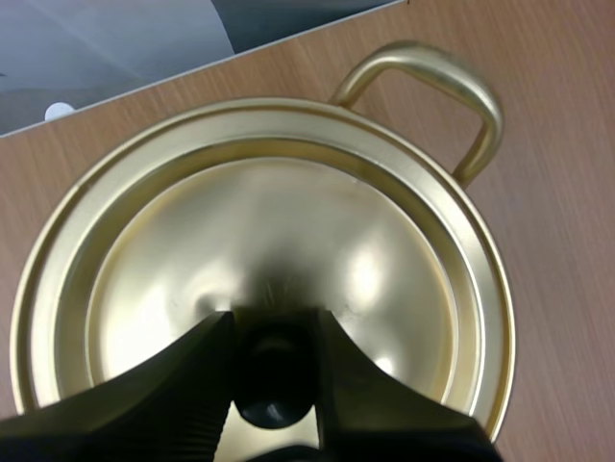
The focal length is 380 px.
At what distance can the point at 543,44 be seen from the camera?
7.80 inches

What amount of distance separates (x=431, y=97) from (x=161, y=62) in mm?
150

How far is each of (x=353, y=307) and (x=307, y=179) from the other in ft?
0.165

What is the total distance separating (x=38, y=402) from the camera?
124mm

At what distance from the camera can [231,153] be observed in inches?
5.10

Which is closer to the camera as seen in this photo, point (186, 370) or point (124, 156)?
point (186, 370)

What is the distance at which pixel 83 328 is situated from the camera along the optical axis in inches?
5.12

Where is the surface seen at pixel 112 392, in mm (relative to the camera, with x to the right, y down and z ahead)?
(-37, 30, 68)

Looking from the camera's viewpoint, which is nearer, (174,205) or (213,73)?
(174,205)

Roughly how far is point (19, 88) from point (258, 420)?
22.3 centimetres

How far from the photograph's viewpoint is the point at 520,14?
0.196 m

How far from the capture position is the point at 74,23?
162 mm

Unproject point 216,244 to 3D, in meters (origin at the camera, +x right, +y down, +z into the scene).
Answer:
(-0.035, 0.005, 0.134)

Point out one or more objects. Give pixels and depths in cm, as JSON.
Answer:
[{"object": "lid", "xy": [288, 222], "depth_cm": 13.6}]

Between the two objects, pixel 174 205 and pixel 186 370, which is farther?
pixel 174 205

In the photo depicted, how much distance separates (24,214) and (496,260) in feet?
0.742

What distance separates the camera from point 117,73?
0.201 m

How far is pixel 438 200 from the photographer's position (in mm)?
134
